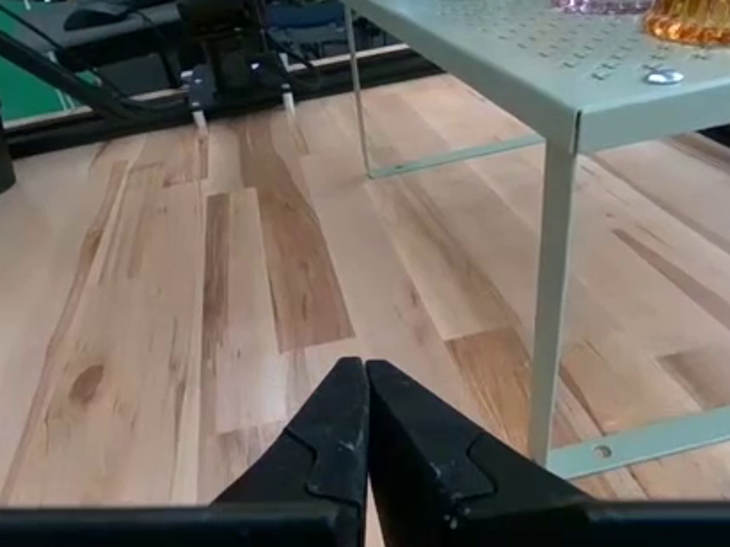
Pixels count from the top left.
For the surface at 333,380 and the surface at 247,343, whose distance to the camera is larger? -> surface at 247,343
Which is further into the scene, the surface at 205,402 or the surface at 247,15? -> surface at 247,15
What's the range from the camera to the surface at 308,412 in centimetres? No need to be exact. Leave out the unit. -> 8
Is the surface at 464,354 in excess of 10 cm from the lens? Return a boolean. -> true
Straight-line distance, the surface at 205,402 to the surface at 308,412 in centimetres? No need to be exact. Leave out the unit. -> 23
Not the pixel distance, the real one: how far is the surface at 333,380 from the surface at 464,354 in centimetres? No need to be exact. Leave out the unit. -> 22
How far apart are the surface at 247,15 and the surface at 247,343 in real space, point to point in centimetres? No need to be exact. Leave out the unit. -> 45
